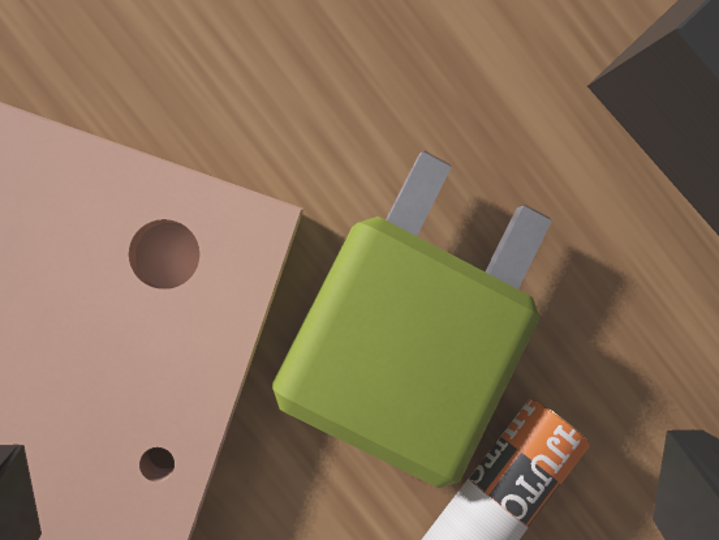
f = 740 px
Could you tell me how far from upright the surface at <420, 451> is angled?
90 deg.
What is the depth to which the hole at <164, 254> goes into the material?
7 mm.
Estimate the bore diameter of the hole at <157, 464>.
6 mm.
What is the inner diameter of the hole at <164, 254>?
13 mm.
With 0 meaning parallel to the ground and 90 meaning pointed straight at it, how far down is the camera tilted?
83 deg.
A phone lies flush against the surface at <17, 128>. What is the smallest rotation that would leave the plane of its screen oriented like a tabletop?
0 deg.
